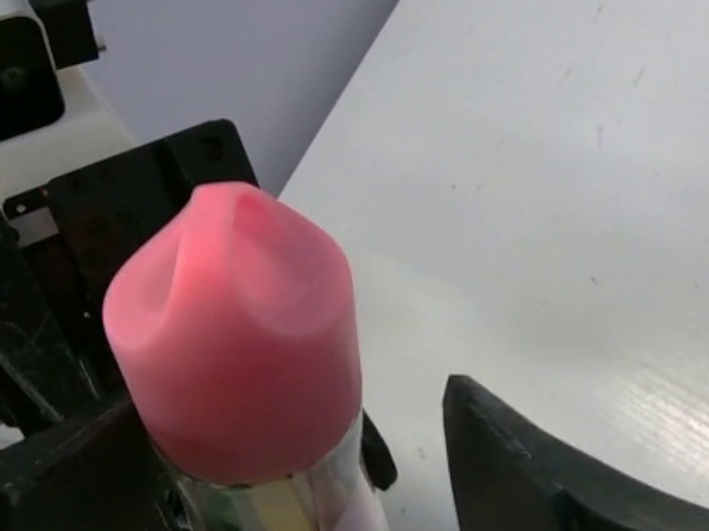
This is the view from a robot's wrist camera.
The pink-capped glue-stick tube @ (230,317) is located 5 centimetres from the end effector's fingertips.
